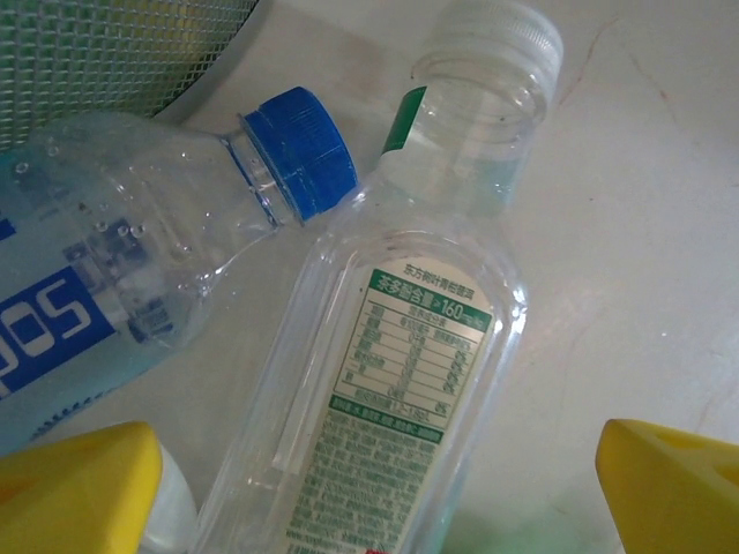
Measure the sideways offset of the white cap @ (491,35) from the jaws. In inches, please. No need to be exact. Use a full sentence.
The arm's lateral step to align the jaws with the white cap @ (491,35) is 1 inch to the right.

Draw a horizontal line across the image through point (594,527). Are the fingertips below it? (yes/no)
No.

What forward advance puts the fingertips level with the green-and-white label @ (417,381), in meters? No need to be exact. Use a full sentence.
The along-axis distance from the fingertips to the green-and-white label @ (417,381) works out to 0.01 meters.

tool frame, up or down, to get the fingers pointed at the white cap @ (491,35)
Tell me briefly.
Move the gripper up.

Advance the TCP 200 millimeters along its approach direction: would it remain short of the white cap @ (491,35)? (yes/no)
no

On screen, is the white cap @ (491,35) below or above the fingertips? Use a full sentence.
The white cap @ (491,35) appears above the fingertips in the camera image.

